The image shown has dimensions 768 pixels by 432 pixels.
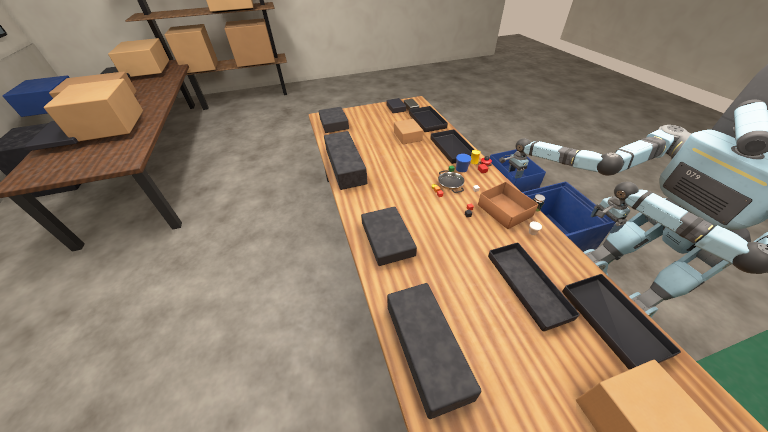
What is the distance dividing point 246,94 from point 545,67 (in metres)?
5.668

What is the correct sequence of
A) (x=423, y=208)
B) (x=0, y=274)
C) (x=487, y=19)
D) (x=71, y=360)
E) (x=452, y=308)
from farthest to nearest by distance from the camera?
(x=487, y=19) → (x=0, y=274) → (x=71, y=360) → (x=423, y=208) → (x=452, y=308)

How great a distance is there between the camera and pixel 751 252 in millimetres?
951

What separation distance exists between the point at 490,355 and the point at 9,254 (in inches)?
163.95

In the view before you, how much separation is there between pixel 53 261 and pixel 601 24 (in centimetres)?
938.1

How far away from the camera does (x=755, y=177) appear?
1168 millimetres

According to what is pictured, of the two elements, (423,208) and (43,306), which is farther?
(43,306)

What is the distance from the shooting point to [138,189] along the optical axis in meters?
3.414

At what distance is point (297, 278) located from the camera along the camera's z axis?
2494mm

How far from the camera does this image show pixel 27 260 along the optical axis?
8.873 feet

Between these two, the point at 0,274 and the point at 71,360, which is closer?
the point at 71,360

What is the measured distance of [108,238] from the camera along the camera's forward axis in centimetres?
287.5

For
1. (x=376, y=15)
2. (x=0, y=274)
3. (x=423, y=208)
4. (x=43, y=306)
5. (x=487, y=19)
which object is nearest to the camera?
(x=423, y=208)

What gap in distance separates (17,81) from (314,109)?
3.723 meters

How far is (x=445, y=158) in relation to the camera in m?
2.322

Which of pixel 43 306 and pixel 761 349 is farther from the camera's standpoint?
pixel 43 306

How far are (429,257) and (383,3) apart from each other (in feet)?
17.651

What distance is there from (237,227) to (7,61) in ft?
13.135

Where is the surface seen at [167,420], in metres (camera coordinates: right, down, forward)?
(-1.287, 1.216, 1.791)

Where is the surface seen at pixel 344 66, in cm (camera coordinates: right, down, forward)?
(-75.6, -286.2, 576.8)

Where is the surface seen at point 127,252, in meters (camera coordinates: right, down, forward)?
(-2.335, 0.332, 2.743)

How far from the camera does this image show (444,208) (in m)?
1.916

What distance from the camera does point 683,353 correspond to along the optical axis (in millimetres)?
1247
